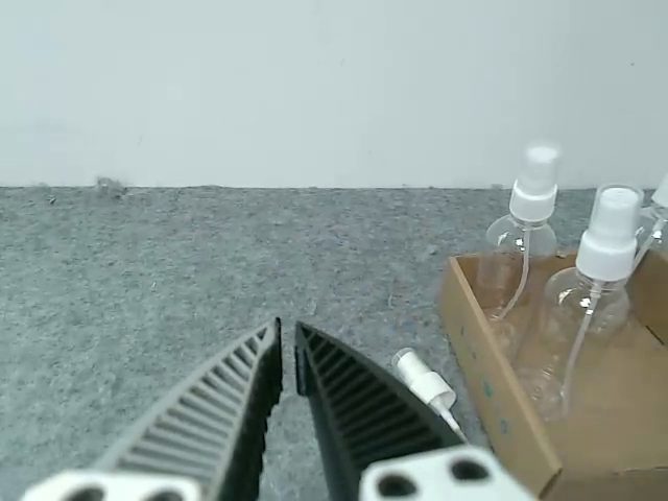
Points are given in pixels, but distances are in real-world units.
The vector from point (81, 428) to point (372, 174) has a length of 31.7 cm.
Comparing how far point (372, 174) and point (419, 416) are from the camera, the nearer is point (419, 416).
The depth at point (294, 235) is 41.6 cm.
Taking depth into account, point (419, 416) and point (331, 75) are 36.5 cm apart.
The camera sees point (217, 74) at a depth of 40.5 cm.
